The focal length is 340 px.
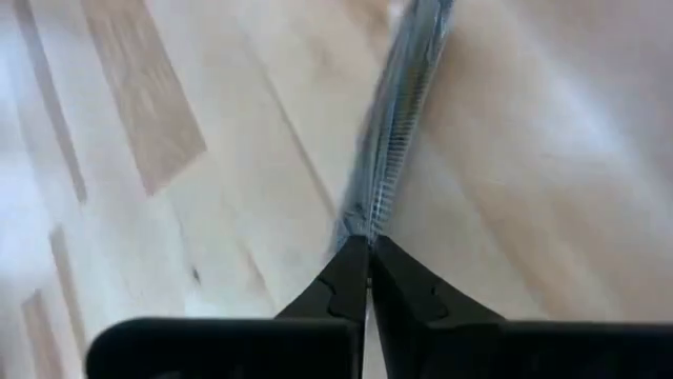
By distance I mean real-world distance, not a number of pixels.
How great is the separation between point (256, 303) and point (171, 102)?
108 millimetres

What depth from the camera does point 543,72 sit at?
4.07 inches

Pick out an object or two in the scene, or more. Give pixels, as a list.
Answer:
- clear packet [369, 223]

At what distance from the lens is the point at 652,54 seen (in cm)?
9.2

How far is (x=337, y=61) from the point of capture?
133mm

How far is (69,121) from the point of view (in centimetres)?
20.7

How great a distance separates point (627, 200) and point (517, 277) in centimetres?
3.5

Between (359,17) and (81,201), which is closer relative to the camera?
(359,17)

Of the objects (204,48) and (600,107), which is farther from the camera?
(204,48)

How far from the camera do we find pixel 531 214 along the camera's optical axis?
0.332ft

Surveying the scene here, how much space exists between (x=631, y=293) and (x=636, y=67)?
61 mm

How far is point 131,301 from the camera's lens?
0.563ft

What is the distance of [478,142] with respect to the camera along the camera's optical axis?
109mm

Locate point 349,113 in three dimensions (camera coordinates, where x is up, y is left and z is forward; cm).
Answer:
(2.9, -0.5, 12.9)

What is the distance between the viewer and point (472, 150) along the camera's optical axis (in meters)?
0.110

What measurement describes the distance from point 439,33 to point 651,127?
0.219ft

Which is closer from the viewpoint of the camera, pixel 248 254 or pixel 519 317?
pixel 519 317

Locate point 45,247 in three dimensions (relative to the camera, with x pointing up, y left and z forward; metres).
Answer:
(-0.035, 0.178, 0.207)
